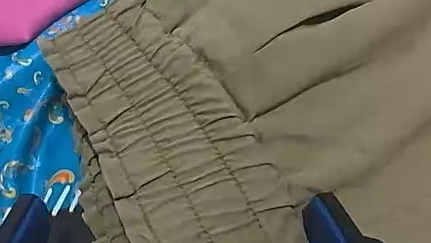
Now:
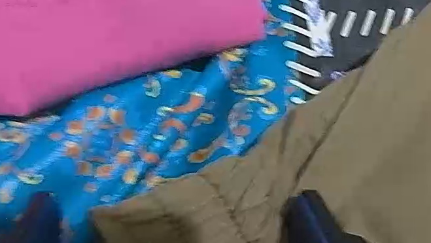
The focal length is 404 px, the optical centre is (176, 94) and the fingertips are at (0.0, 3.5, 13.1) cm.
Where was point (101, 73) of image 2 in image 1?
[72, 1]
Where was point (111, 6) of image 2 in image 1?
out of view
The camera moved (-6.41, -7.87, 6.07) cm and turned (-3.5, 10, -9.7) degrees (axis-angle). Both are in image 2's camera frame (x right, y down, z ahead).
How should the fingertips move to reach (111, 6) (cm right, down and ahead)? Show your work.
In image 1: out of view, so can't triangulate
Depth: about 17.5 cm
Right of the camera = (x - centre x) * depth / focal length = (111 - 176) * 17.5 / 404 = -2.8 cm
Down from the camera = (y - centre y) * depth / focal length = (6 - 94) * 17.5 / 404 = -3.8 cm
From the fingertips = (right, down, depth) - fingertips = (-2.8, -3.8, 17.5) - (0.0, 3.5, 13.1) = (-2.8, -7.3, 4.4) cm
Would closing now pinch that exact spot? no
